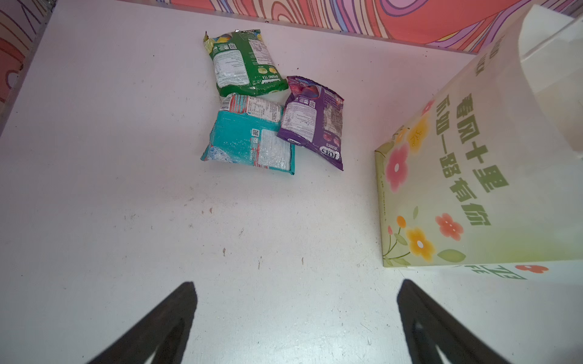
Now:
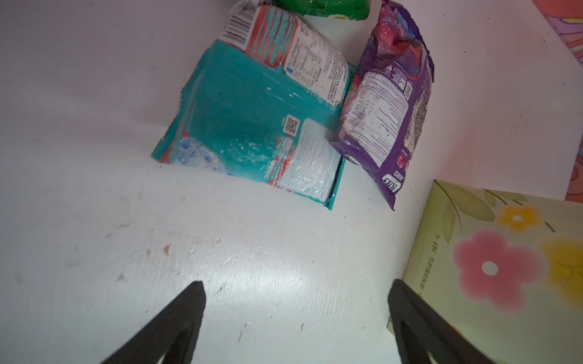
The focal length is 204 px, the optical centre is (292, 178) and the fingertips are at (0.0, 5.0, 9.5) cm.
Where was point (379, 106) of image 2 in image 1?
[296, 114]
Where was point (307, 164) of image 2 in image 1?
[269, 149]
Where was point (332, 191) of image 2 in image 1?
[291, 163]
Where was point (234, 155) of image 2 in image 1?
[233, 150]
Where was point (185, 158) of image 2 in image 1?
[212, 155]
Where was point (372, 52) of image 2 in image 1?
[291, 97]
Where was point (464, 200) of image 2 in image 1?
[385, 147]
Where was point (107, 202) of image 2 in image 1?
[184, 189]
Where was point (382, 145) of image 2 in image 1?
[307, 130]
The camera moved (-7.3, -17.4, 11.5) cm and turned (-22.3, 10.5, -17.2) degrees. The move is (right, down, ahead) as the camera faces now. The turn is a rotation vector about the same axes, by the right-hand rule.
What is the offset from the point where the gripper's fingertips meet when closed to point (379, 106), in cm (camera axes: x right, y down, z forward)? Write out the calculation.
In image 1: (296, 114)
Lens distortion: small
Corrected for the turn = (296, 114) rotated by (22.3, -10.5, 17.2) degrees = (292, 8)
Shift in y = 8 - 106 = -98 px
Pixels from centre = 8 - 178 = -170 px
Depth = (focal length × move down - pixels from centre × move ahead) / shift = (204 × (-17.4) - (-170) × 11.5) / (-98) = (-3549.6 - (-1955)) / (-98) = -1594.6 / (-98) = 16.3 cm
Right of the camera ≈ 6.9 cm
Down from the camera ≈ -5.4 cm
From the fingertips = (right, down, depth) - fingertips = (6.9, -5.4, 16.3) - (0.0, 5.0, 9.5) = (6.9, -10.4, 6.8) cm
Between the fingers? no
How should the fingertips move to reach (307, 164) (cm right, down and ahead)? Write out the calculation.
In image 1: (269, 149)
Lens distortion: small
Corrected for the turn = (269, 149) rotated by (22.3, -10.5, 17.2) degrees = (248, 43)
Shift in y = 43 - 164 = -121 px
Pixels from centre = 43 - 178 = -135 px
Depth = (focal length × move down - pixels from centre × move ahead) / shift = (204 × (-17.4) - (-135) × 11.5) / (-121) = (-3549.6 - (-1552.5)) / (-121) = -1997.1 / (-121) = 16.5 cm
Right of the camera = (x - centre x) × depth / focal length = (307 - 292) × 16.5 / 204 = 1.2 cm
Down from the camera = (y - centre y) × depth / focal length = (164 - 178) × 16.5 / 204 = -1.1 cm
From the fingertips = (right, down, depth) - fingertips = (1.2, -1.1, 16.5) - (0.0, 5.0, 9.5) = (1.2, -6.1, 7.0) cm
Between the fingers? no
